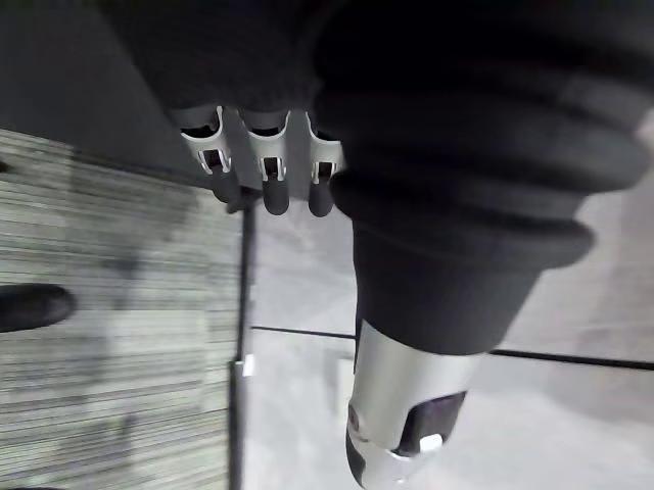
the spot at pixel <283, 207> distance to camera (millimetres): 176
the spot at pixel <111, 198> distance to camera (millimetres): 572
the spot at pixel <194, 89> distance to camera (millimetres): 68
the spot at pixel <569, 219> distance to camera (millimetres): 52
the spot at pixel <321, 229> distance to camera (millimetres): 511
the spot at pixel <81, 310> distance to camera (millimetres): 523
